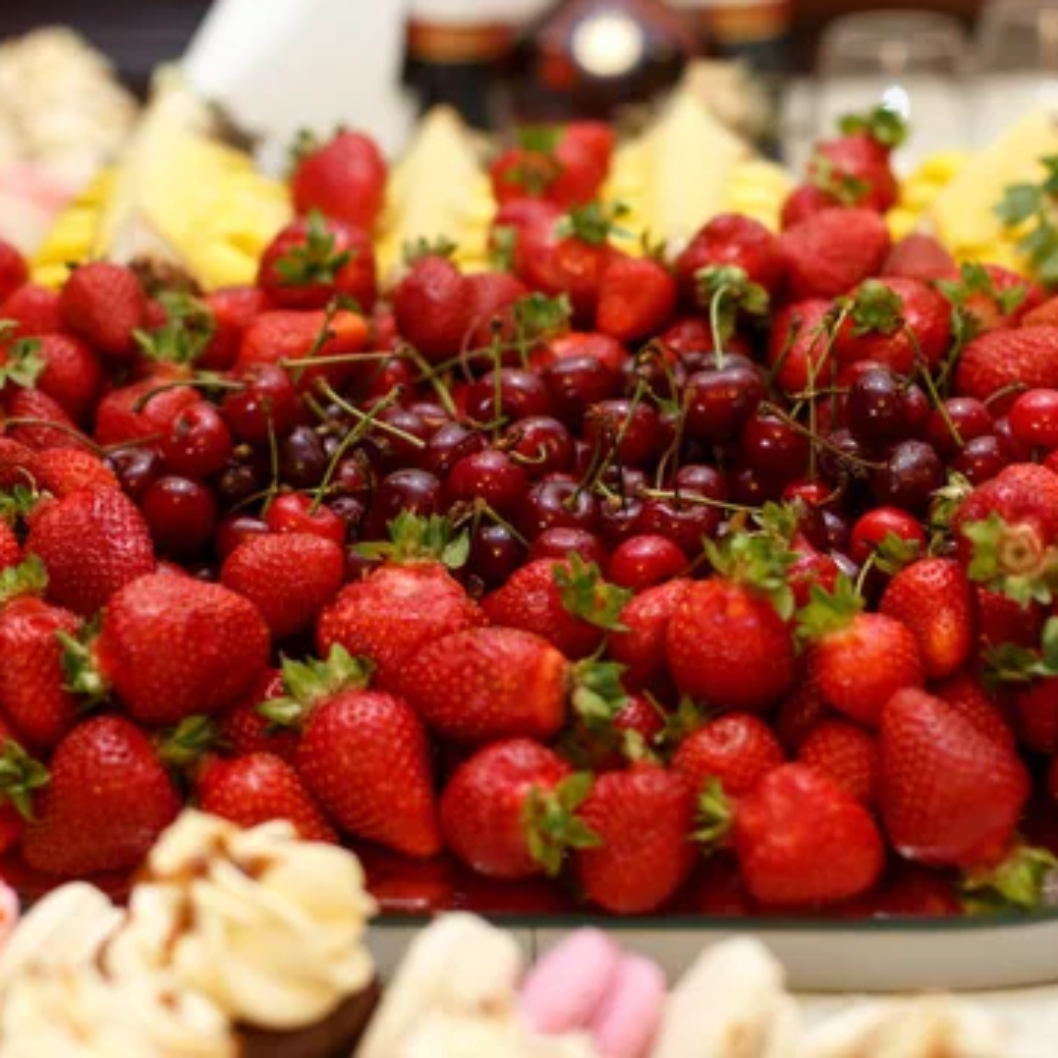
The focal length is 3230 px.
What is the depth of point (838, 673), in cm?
74.1
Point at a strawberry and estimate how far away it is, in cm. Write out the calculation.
Location: (361, 755)
Opposite edges: (296, 661), (431, 856)
Span in pixels = sqrt((431 - 296)**2 + (856 - 661)**2) = 237 px
True span ~ 5.4 cm
Distance from the camera = focal length * true span / span in pixels = 3230 * 5.4 / 237 = 73.6 cm
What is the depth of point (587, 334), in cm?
92.3
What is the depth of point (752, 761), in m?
0.736
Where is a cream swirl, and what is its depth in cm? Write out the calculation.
Location: (251, 920)
Opposite edges: (134, 891), (369, 956)
Span in pixels = sqrt((369 - 134)**2 + (956 - 891)**2) = 244 px
True span ~ 5.1 cm
Distance from the camera = focal length * true span / span in pixels = 3230 * 5.1 / 244 = 67.5 cm
